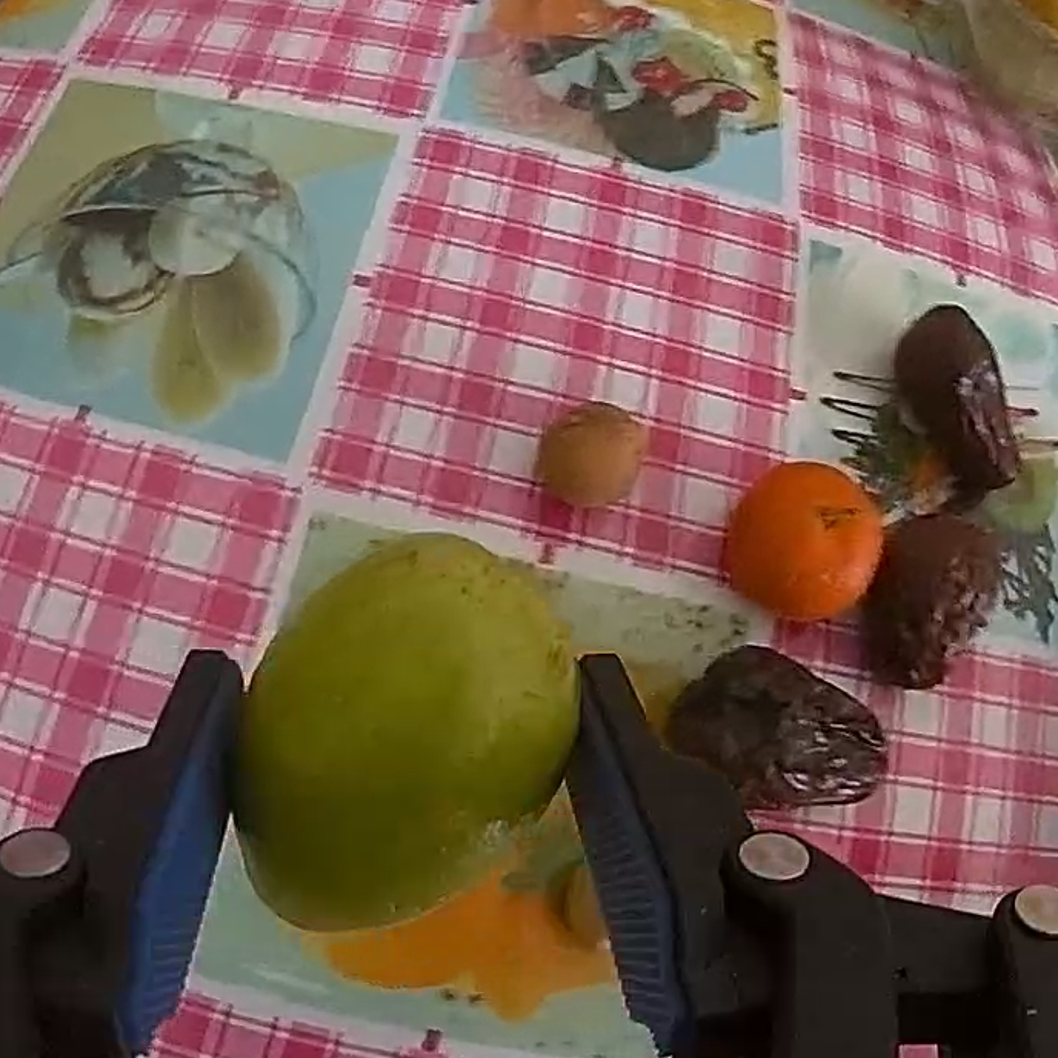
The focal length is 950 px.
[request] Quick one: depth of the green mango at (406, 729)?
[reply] Roughly 0.092 metres.
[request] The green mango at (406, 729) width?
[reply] The green mango at (406, 729): about 0.036 metres.
